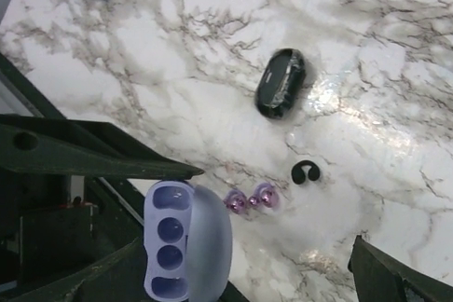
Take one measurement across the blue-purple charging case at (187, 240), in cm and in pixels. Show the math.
True size ≈ 5.8 cm
Edge pixels: (187, 299), (188, 184)
Size in the image = √((188 − 187)² + (299 − 184)²) = 115 px
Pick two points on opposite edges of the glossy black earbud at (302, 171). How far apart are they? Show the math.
True size ≈ 2.7 cm
Edge pixels: (291, 174), (319, 168)
Size in the image = √((319 − 291)² + (174 − 168)²) = 29 px
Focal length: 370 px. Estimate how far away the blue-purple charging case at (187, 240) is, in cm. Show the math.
Distance = focal length × true size / size in the image = 370 × 5.8 / 115 = 18.7 cm
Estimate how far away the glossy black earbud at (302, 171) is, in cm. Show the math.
Distance = focal length × true size / size in the image = 370 × 2.7 / 29 = 34.4 cm
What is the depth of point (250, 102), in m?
0.376
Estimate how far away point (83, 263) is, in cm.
23.1
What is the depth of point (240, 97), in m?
0.380
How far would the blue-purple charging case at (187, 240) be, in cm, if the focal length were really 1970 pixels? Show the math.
Distance = focal length × true size / size in the image = 1970 × 5.8 / 115 = 99.4 cm
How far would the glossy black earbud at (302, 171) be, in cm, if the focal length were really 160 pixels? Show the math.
Distance = focal length × true size / size in the image = 160 × 2.7 / 29 = 14.9 cm
